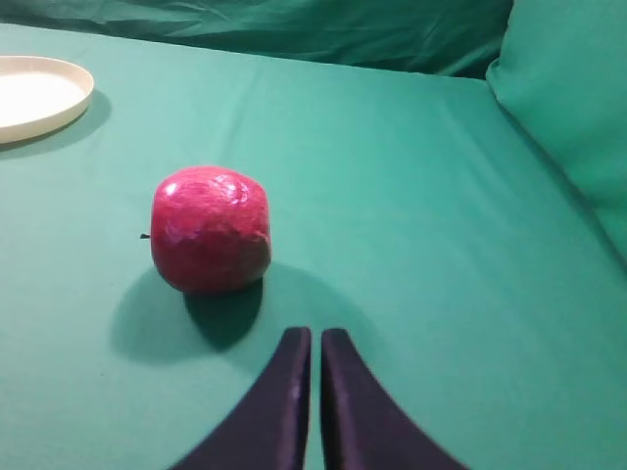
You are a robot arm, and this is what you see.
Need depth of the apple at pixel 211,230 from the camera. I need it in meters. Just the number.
0.27
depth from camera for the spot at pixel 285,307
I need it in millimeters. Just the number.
311
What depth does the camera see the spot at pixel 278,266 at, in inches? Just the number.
13
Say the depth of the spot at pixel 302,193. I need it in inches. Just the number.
16
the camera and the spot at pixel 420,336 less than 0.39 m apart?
Yes
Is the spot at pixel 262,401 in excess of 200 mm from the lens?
No
